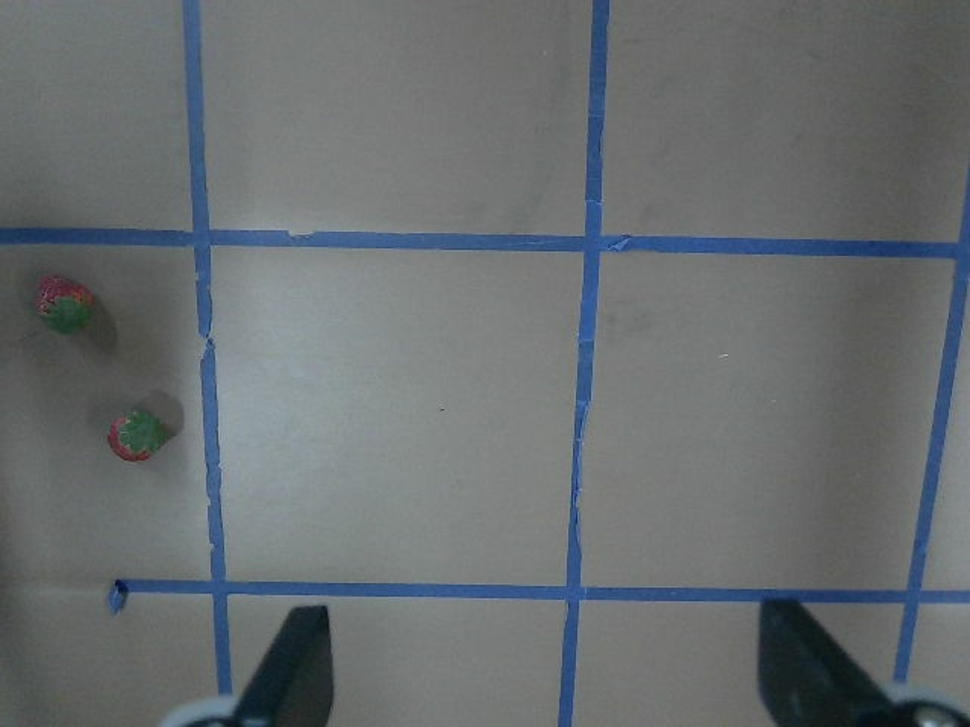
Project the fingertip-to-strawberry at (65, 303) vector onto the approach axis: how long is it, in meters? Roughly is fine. 0.27 metres.
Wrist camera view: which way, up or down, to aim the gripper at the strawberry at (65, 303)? Up.
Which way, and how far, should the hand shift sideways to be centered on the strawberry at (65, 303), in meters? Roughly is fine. Left: 0.27 metres.
